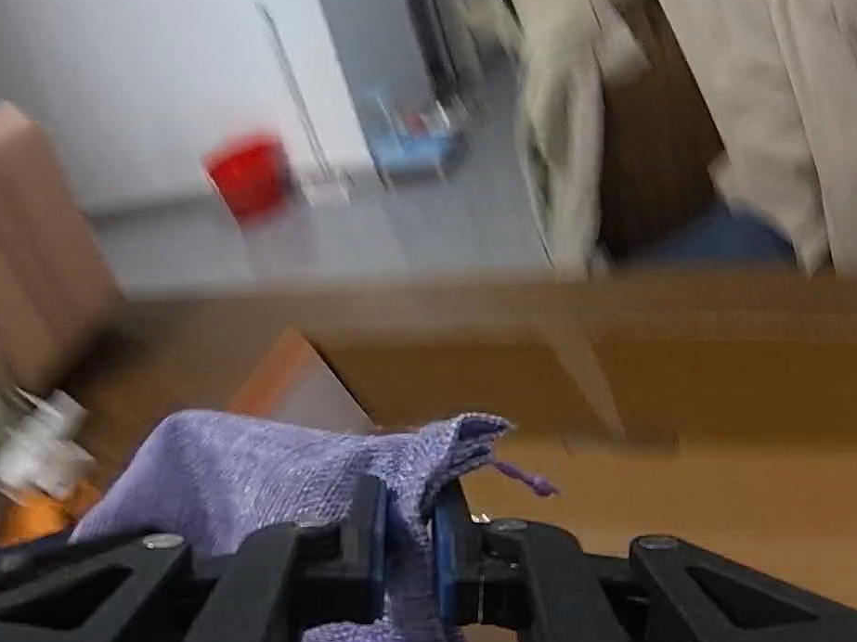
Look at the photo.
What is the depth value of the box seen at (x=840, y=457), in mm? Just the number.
279
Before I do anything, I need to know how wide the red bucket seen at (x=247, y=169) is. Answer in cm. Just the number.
31
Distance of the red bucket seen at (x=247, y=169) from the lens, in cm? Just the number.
278
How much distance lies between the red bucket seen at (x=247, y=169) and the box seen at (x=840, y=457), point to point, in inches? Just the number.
108
